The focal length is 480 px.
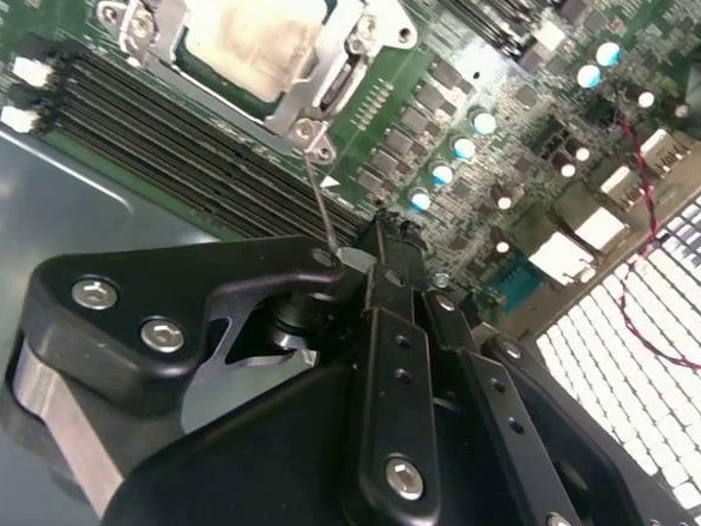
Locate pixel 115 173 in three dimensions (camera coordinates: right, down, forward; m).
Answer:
(-0.102, -0.039, 0.208)

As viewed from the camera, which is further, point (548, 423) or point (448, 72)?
point (448, 72)

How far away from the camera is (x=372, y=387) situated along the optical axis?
7.6cm

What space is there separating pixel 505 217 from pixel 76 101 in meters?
0.187

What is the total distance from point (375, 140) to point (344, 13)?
50mm

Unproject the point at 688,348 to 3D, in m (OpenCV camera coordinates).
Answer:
(0.106, 0.027, 0.145)

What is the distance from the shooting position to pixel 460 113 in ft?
0.631

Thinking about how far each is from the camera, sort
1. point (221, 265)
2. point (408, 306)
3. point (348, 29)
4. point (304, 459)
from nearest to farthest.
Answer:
1. point (304, 459)
2. point (221, 265)
3. point (408, 306)
4. point (348, 29)

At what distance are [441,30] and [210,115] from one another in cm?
9.7

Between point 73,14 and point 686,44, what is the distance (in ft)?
0.754

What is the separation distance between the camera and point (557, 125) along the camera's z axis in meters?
0.194

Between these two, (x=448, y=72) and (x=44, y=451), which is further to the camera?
(x=448, y=72)

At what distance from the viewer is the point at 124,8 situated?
0.175 meters

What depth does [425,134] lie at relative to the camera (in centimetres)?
19.6

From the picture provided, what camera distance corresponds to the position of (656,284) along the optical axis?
0.548 feet

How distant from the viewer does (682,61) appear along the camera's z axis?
18.0cm

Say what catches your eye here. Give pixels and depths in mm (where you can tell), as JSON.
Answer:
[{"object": "thin wire lever", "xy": [324, 216]}, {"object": "silvery square cpu", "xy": [253, 37], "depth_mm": 172}]

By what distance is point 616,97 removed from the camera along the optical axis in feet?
0.614
